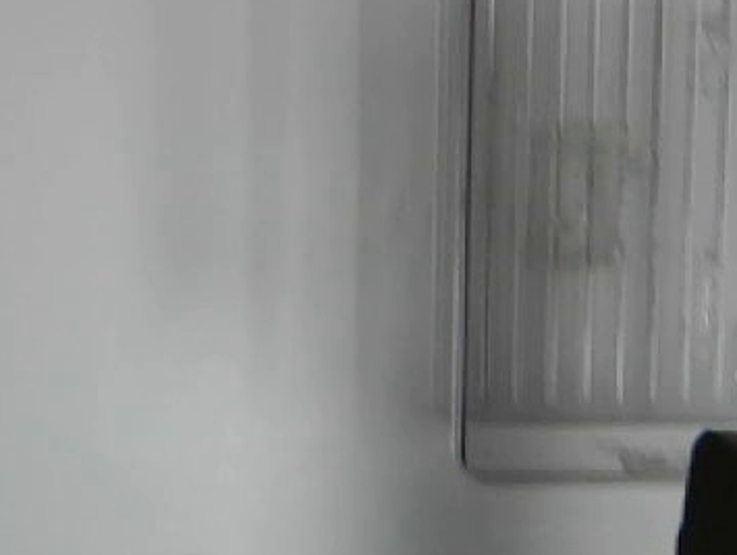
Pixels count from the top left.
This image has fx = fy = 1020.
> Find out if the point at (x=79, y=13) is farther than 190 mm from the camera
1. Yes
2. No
1
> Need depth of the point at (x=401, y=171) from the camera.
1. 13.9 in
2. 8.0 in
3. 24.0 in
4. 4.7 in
1
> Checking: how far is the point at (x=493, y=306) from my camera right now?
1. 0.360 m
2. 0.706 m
1
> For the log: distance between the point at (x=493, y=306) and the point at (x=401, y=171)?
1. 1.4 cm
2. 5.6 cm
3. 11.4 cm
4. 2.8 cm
2
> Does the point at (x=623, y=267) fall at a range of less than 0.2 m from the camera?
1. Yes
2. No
2
